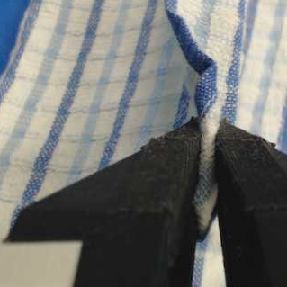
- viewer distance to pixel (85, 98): 25.0 centimetres
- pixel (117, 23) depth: 26.5 centimetres
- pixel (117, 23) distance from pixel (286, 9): 8.3 centimetres
